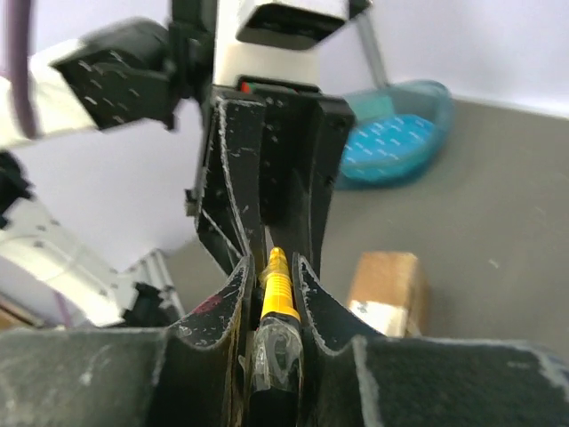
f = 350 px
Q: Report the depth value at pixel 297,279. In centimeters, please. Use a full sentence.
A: The estimated depth of pixel 297,279 from the camera is 11.4cm.
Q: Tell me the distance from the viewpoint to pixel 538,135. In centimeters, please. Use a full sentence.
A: Pixel 538,135 is at a depth of 57.1cm.
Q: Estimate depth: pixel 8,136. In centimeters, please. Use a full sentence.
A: From the lens, pixel 8,136 is about 28.5cm away.
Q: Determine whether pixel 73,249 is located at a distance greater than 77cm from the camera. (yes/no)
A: no
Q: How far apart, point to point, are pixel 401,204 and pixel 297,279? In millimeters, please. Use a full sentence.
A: Taking depth into account, pixel 401,204 and pixel 297,279 are 527mm apart.
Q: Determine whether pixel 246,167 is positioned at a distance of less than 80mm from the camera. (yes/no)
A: no
